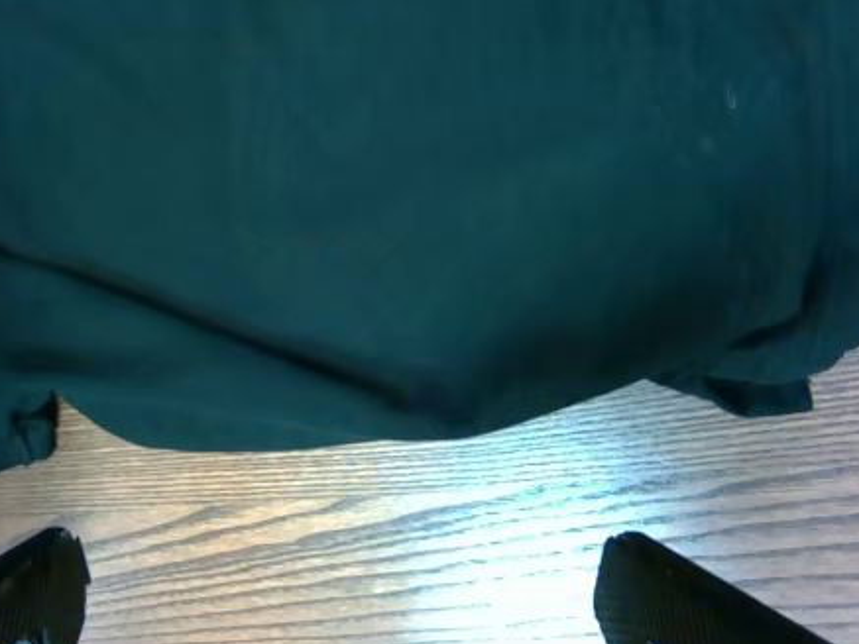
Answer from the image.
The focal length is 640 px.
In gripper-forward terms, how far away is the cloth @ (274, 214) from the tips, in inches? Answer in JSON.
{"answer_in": 7.4}
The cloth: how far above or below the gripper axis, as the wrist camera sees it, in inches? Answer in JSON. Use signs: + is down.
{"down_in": -0.2}
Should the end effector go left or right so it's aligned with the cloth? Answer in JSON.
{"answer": "left"}
